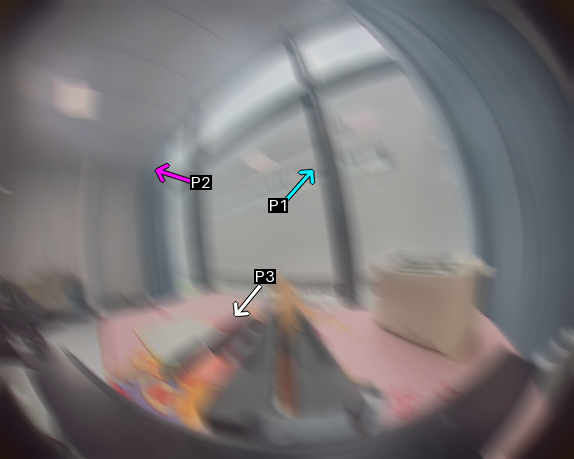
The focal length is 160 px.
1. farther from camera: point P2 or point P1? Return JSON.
{"value": "point P2"}
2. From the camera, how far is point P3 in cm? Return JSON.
{"value_cm": 51}
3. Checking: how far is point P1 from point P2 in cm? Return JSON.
{"value_cm": 240}
